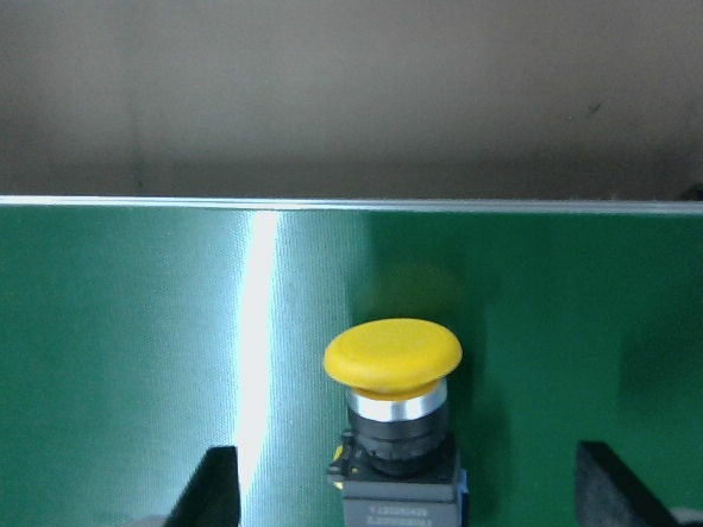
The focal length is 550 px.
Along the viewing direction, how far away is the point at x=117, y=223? About 19 cm.
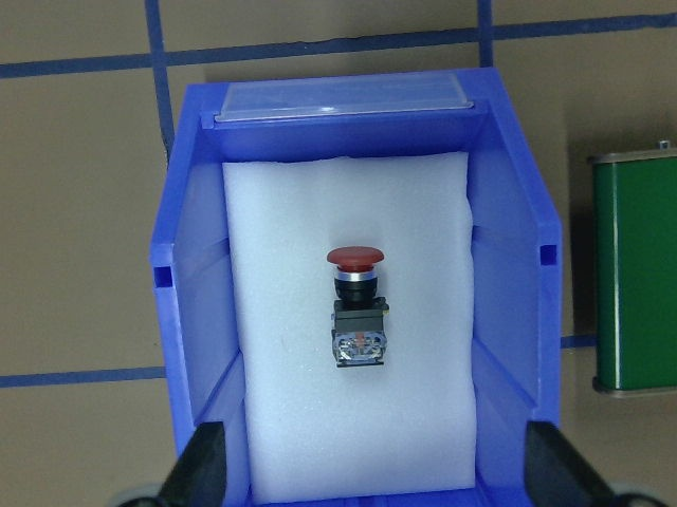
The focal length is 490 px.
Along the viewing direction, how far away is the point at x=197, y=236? About 28 cm.
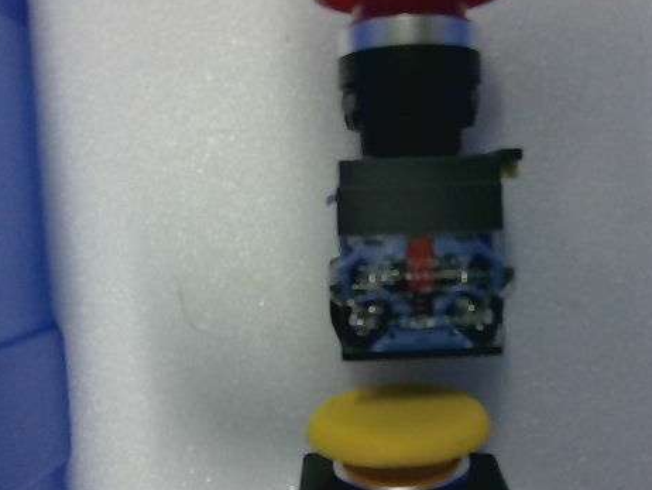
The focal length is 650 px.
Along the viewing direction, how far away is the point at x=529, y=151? About 15 cm.
